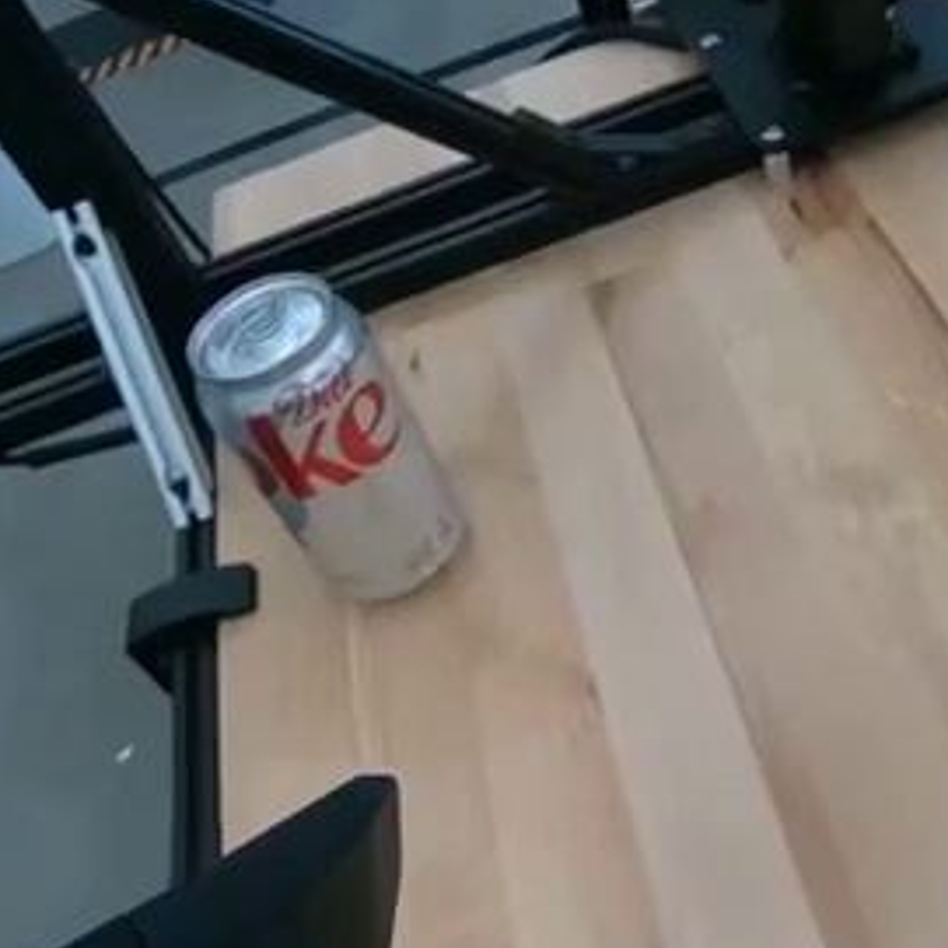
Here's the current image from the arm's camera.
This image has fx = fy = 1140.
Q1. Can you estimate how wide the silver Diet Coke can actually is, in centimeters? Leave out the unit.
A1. 6.1

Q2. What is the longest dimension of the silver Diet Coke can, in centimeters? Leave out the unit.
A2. 12.7

